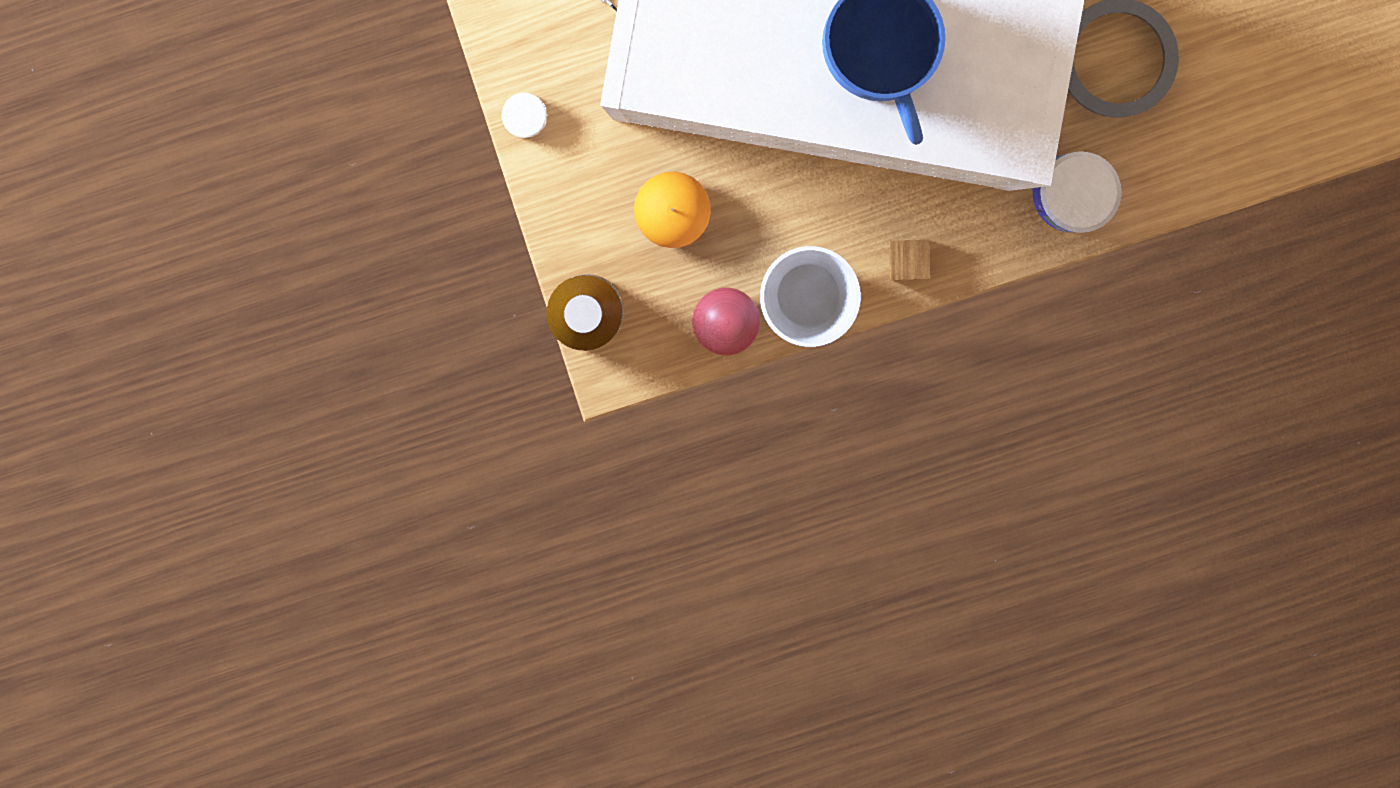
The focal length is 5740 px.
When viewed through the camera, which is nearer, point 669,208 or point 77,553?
point 669,208

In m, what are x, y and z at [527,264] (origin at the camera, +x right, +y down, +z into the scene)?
(-0.168, -0.126, 5.604)

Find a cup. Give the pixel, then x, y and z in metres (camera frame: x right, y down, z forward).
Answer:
[810, 296], at (0.092, -0.081, 4.789)

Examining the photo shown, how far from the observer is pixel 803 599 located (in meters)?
5.613

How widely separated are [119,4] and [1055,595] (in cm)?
108.0

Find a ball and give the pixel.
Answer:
[726,321]

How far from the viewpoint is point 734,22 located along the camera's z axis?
13.816 ft

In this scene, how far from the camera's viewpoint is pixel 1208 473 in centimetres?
560.9

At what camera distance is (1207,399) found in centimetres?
560.7

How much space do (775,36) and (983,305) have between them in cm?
142.2

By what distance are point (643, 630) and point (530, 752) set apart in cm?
16.3

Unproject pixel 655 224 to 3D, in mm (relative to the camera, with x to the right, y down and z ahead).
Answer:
(-37, -140, 4737)

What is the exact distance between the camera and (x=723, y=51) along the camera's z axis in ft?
13.818

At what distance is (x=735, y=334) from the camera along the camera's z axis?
474.0 cm

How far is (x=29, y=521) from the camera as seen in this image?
18.411 ft

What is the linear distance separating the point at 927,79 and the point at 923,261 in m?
0.660

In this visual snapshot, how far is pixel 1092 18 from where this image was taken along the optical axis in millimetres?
4762

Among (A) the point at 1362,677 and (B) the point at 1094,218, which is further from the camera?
(A) the point at 1362,677

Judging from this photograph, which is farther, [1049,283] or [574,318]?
[1049,283]
